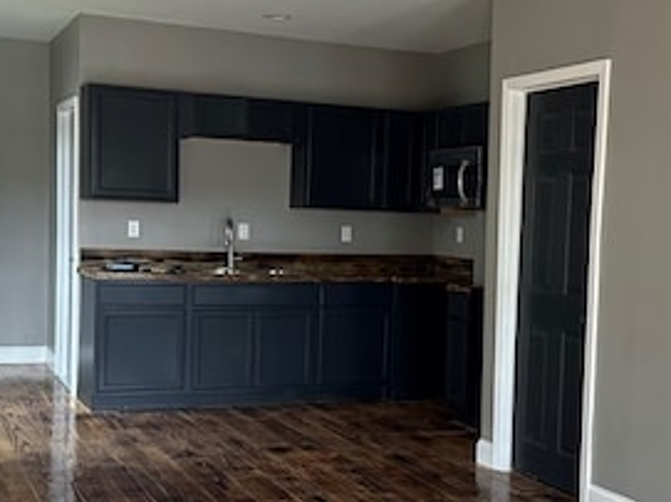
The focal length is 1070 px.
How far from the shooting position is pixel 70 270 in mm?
7491

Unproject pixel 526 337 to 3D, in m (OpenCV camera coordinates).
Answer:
(0.96, 0.44, 5.29)

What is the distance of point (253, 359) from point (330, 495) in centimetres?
234

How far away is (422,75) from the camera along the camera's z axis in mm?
7957

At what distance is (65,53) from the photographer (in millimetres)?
7717

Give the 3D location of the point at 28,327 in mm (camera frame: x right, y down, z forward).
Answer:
(-2428, 615, 8554)

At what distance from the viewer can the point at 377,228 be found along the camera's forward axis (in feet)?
26.0

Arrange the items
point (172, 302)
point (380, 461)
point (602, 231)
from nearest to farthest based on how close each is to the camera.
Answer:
point (602, 231) → point (380, 461) → point (172, 302)

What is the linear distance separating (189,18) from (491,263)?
2.79 m

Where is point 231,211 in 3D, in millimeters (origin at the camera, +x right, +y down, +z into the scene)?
(-715, -269, 7460)

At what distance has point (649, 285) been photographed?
4.36 m

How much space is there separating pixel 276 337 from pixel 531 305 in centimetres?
238

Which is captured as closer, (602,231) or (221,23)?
(602,231)

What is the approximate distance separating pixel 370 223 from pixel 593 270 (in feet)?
11.0

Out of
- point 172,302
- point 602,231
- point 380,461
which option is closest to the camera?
point 602,231

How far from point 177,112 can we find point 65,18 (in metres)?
1.01

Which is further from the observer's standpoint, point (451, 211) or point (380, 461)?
point (451, 211)

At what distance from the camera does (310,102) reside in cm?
752

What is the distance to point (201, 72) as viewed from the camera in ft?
24.0

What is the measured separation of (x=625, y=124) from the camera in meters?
4.52

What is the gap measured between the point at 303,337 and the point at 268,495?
8.04 ft

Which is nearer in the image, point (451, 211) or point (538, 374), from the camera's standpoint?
point (538, 374)

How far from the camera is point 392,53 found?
7.87 meters
